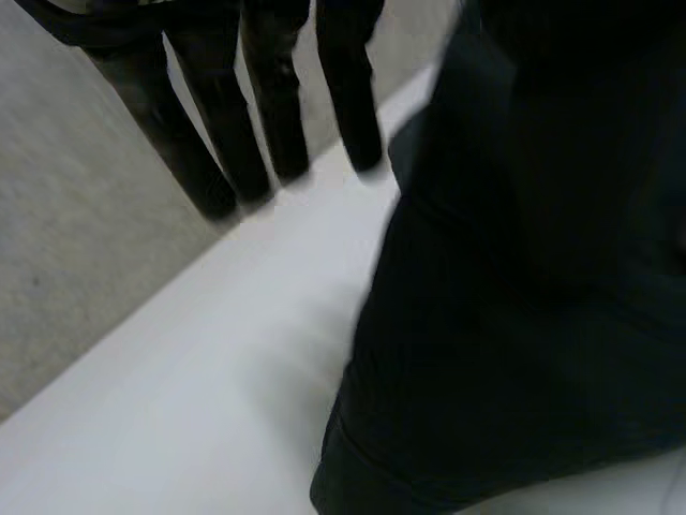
Measured from the camera, the closer of point column 327, row 241 and point column 390, row 70 is point column 327, row 241.
Looking at point column 195, row 230 and point column 221, row 338, what sits nearer the lens is point column 221, row 338.
The estimated distance from point column 327, row 241 to point column 221, row 338 is 0.15 m.
The actual distance between point column 23, row 23 and point column 114, row 409 is close to 0.42 m.
The range from the camera to point column 23, row 23 is 0.45 m.
